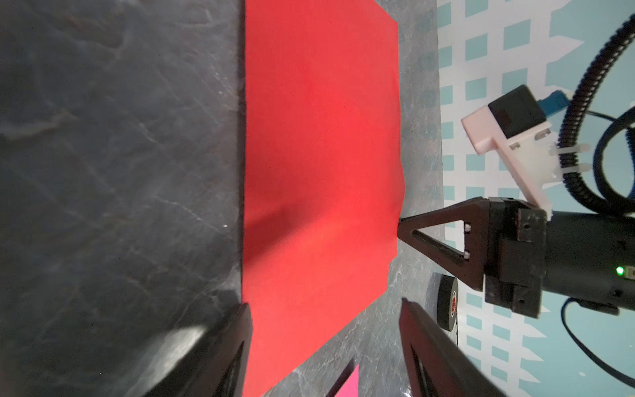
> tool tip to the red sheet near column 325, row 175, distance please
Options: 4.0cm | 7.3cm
7.3cm
